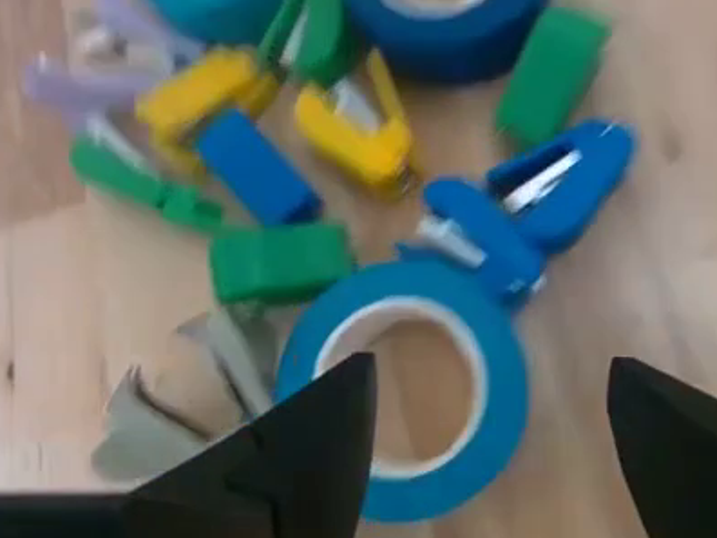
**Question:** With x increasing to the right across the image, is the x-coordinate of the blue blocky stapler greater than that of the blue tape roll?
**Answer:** no

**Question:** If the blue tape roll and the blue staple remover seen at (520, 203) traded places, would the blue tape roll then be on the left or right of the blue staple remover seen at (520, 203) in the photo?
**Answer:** right

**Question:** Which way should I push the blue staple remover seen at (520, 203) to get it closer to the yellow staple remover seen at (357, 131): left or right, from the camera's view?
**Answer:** left

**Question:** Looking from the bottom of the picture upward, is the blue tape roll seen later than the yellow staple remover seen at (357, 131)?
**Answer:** no

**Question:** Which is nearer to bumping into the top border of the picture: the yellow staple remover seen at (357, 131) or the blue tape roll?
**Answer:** the yellow staple remover

